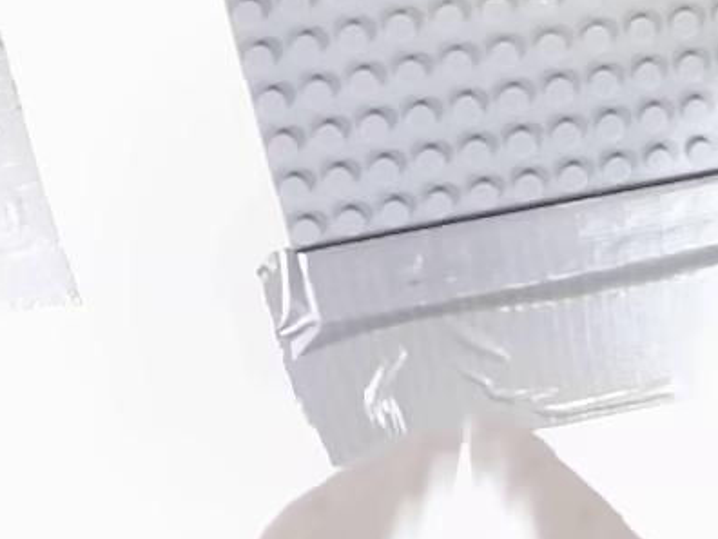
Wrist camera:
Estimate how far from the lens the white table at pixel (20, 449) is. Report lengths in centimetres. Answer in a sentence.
Relative to the camera, the white table at pixel (20, 449) sits at a depth of 21.5 cm.
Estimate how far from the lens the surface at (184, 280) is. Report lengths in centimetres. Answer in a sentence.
Relative to the camera, the surface at (184, 280) sits at a depth of 19.4 cm.
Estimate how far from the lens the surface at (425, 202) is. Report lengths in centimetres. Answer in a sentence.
Relative to the camera, the surface at (425, 202) sits at a depth of 18.4 cm.
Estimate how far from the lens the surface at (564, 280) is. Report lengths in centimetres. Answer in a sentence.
Relative to the camera, the surface at (564, 280) sits at a depth of 18.9 cm.
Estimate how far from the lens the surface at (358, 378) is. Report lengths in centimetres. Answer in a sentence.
Relative to the camera, the surface at (358, 378) sits at a depth of 20.2 cm.
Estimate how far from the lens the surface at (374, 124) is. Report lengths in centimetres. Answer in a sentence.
Relative to the camera, the surface at (374, 124) sits at a depth of 17.8 cm.
